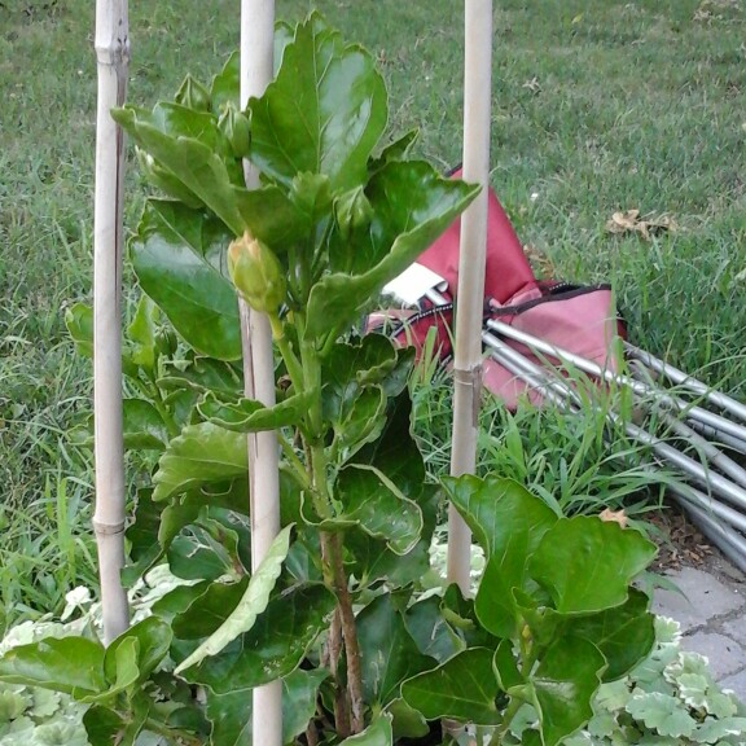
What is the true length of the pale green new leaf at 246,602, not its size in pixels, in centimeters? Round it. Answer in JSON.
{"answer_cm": 11}

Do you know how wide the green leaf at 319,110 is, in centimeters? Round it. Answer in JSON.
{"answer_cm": 9}

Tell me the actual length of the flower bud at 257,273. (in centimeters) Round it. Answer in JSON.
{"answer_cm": 5}

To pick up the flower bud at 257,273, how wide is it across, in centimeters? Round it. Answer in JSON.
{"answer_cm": 3}

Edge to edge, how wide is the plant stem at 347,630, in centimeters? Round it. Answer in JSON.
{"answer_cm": 1}

